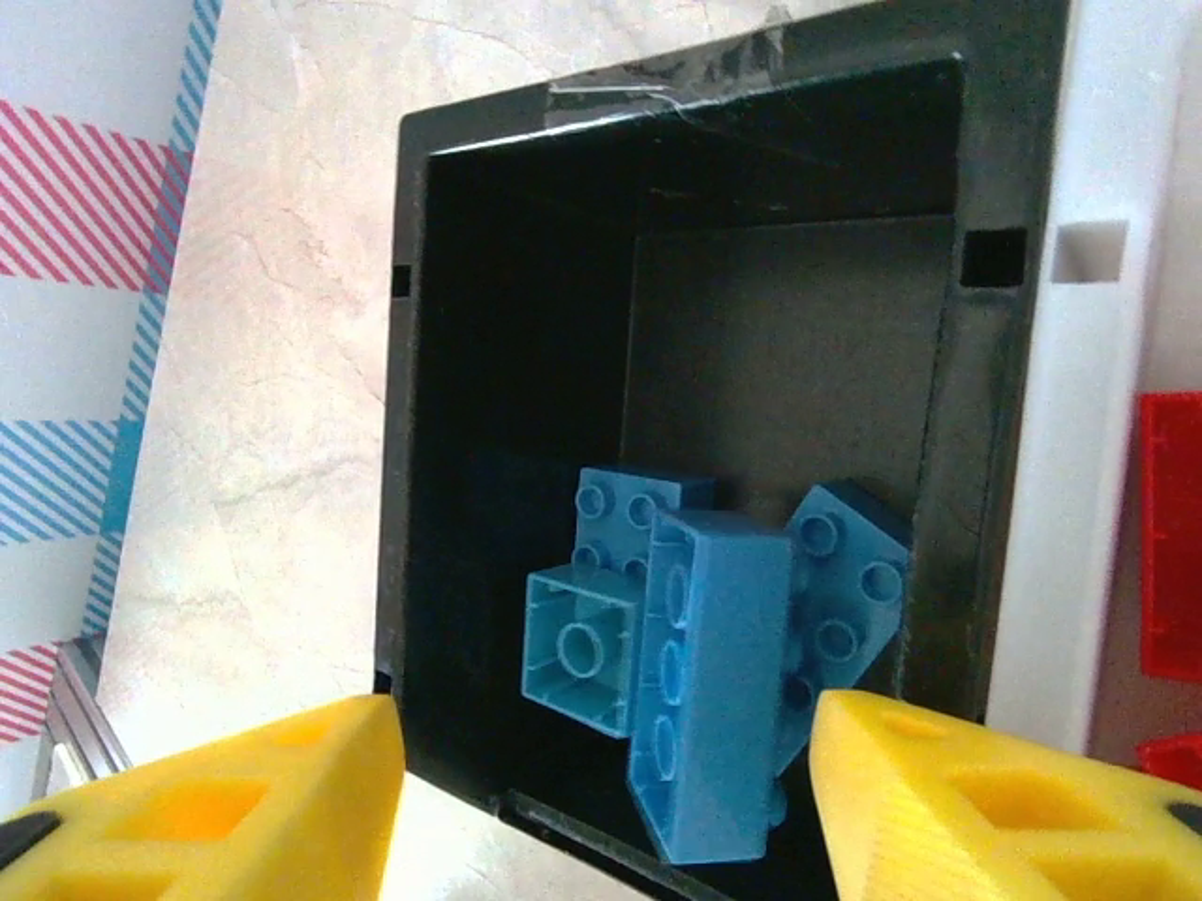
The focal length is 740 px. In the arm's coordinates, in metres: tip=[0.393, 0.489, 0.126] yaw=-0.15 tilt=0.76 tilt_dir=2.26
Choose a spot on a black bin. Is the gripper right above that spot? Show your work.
Black bin: at (404, 472)
Where the gripper would land: (781, 640)
Offset right in the image ~ -0.072 m
Offset up in the image ~ 0.034 m
Image right, in the arm's axes = (cos(yaw), sin(yaw)) = (cos(-0.15), sin(-0.15)) = (0.989, -0.149)
Image up, in the arm's axes = (-sin(yaw), cos(yaw)) = (0.149, 0.989)
Move = offset right * image right + offset up * image up = -0.072 * (0.989, -0.149) + 0.034 * (0.149, 0.989) = (-0.066, 0.044) m
Target = tip + move = (0.393, 0.489) + (-0.066, 0.044) = (0.327, 0.533) m
Length of the move = sqrt((-0.066)**2 + 0.044**2) = 0.079 m
Lined up (within 0.02 m)? 0.079 >= 0.02, so no
